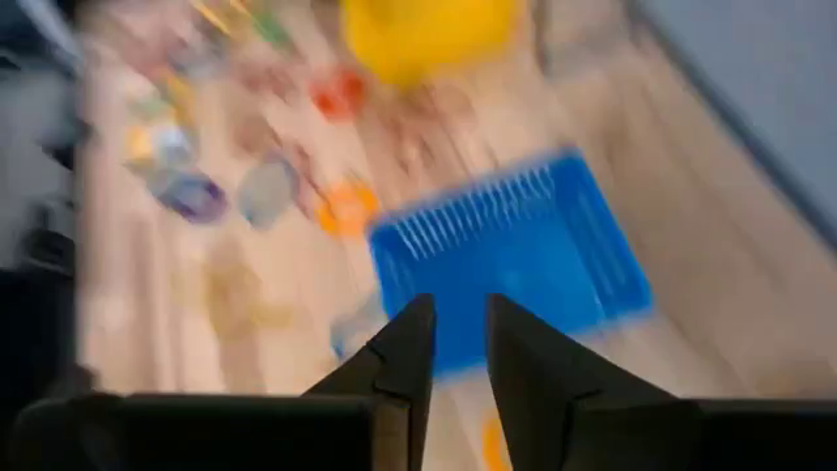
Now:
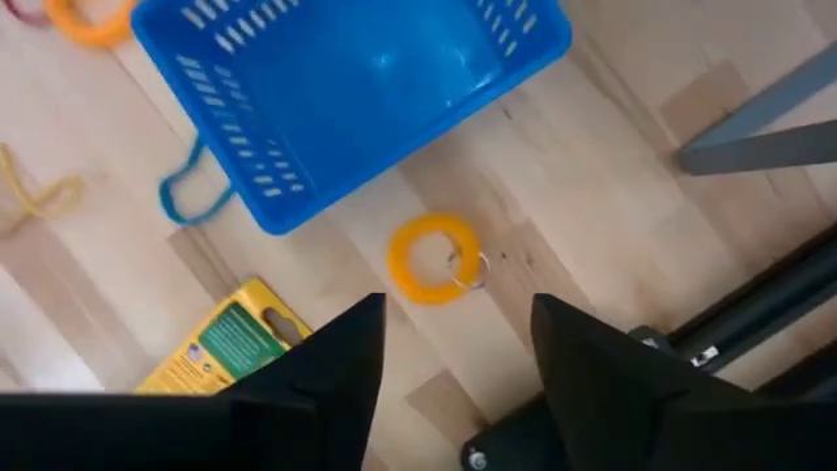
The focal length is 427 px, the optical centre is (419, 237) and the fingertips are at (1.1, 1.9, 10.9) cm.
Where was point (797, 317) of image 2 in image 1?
out of view
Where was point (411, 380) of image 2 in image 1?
out of view
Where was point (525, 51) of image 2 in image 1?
[621, 296]
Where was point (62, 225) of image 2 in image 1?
[266, 335]
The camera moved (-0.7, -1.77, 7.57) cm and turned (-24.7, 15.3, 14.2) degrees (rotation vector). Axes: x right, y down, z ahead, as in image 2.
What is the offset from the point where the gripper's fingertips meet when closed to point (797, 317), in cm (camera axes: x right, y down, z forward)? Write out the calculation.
Match in image 1: out of view, so can't triangulate
Depth by eye ≈ 22.3 cm
Right of the camera ≈ 20.0 cm
Down from the camera ≈ 4.2 cm
Offset = (right, down, depth) - fingertips = (20.0, 4.2, 22.3) - (1.1, 1.9, 10.9) = (18.9, 2.3, 11.4) cm
Between the fingers? no
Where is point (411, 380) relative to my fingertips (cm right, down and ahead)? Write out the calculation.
Match in image 1: out of view, so can't triangulate
Depth by eye ≈ 24.8 cm
Right of the camera = (x - centre x) × depth / focal length = (411 - 419) × 24.8 / 427 = -0.5 cm
Down from the camera = (y - centre y) × depth / focal length = (380 - 237) × 24.8 / 427 = 8.3 cm
Offset = (right, down, depth) - fingertips = (-0.5, 8.3, 24.8) - (1.1, 1.9, 10.9) = (-1.6, 6.4, 13.9) cm
Between the fingers? no
